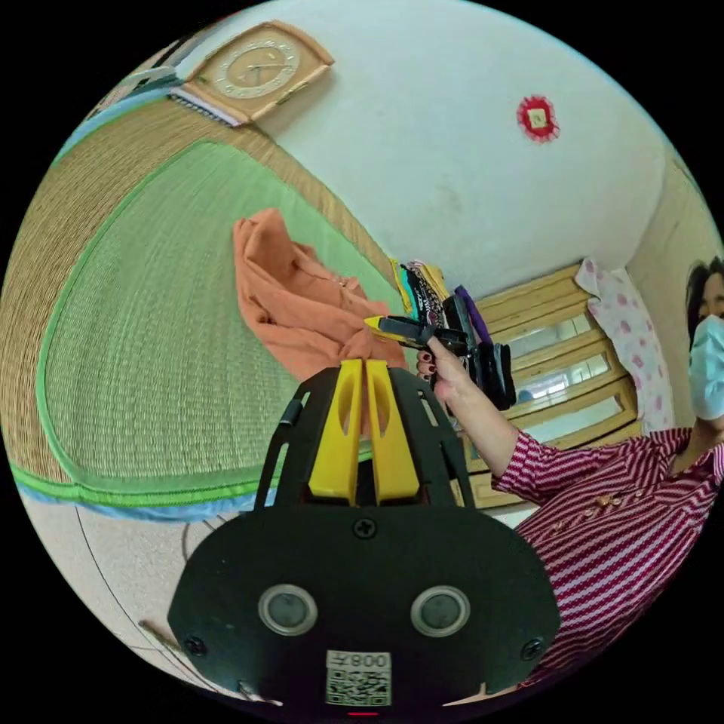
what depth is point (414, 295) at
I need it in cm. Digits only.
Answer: 103.1
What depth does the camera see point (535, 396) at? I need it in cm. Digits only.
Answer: 134.2
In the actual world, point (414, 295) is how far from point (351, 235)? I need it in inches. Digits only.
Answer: 18.3
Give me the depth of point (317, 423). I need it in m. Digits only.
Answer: 0.084
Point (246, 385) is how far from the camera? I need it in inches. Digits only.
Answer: 9.5
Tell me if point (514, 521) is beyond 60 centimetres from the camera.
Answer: Yes.
